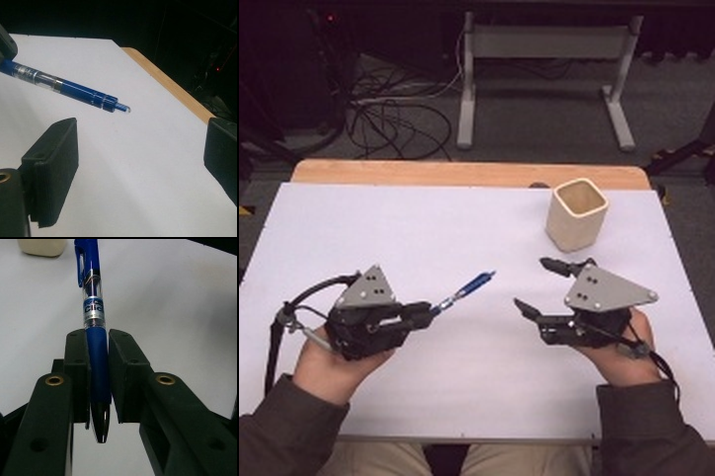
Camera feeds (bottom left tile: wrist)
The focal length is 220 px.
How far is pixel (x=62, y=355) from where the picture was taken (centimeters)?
24.9

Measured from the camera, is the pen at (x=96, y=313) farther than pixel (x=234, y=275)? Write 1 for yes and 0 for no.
0

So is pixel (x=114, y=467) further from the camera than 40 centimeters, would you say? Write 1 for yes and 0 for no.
0

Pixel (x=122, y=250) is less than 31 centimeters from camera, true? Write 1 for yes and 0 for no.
0

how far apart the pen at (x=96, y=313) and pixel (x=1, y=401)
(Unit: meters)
0.163

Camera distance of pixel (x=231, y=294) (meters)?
0.366

